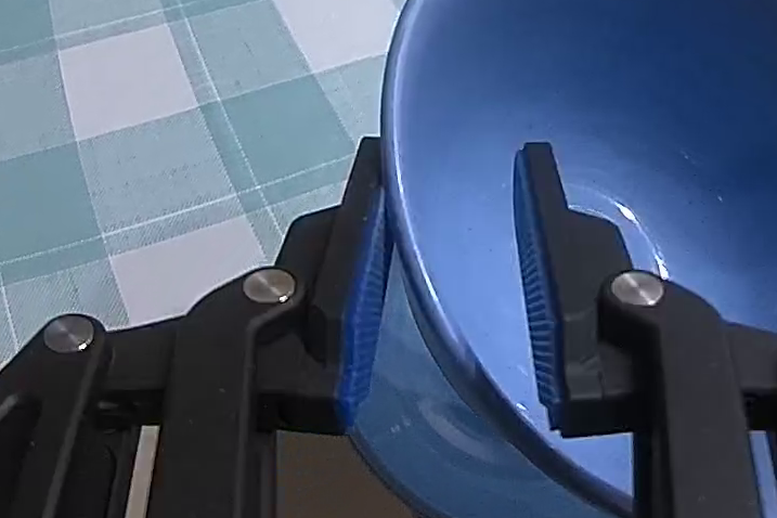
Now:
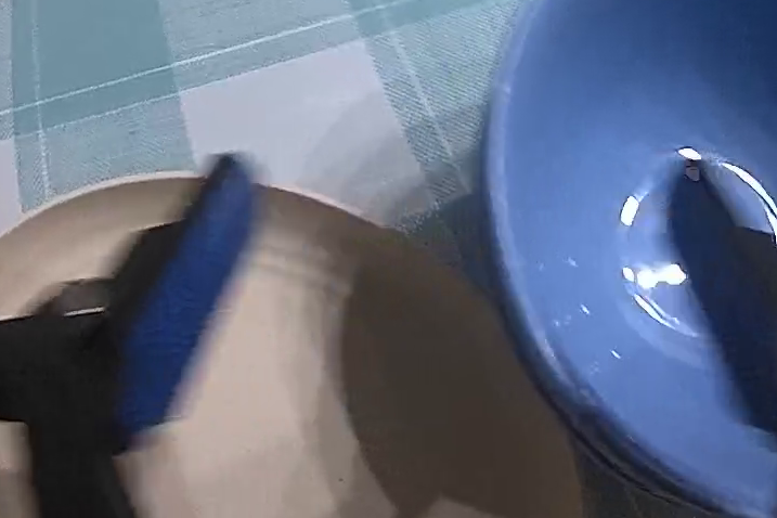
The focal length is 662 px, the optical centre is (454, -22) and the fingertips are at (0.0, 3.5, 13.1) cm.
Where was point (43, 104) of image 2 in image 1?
[2, 265]
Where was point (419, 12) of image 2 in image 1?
[289, 191]
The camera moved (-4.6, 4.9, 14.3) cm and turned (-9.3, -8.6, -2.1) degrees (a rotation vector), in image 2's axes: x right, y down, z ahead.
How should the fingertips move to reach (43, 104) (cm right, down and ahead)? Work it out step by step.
Same point in image 1: (2, 265)
Lens distortion: too large to triangulate
Estimated depth: about 26.1 cm
Right of the camera: about -19.2 cm
Down from the camera: about 5.9 cm
From the fingertips = (right, down, depth) - fingertips = (-19.2, 5.9, 26.1) - (0.0, 3.5, 13.1) = (-19.2, 2.4, 13.0) cm
Would closing now pinch that exact spot? no
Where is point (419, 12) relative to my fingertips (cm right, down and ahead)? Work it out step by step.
Same point in image 1: (289, 191)
Lens distortion: too large to triangulate
Estimated depth: about 32.6 cm
Right of the camera = (x - centre x) * depth / focal length = (419 - 454) * 32.6 / 662 = -1.7 cm
Down from the camera = (y - centre y) * depth / focal length = (12 - (-22)) * 32.6 / 662 = 1.7 cm
From the fingertips = (right, down, depth) - fingertips = (-1.7, 1.7, 32.6) - (0.0, 3.5, 13.1) = (-1.7, -1.8, 19.5) cm
Would closing now pinch that exact spot? no
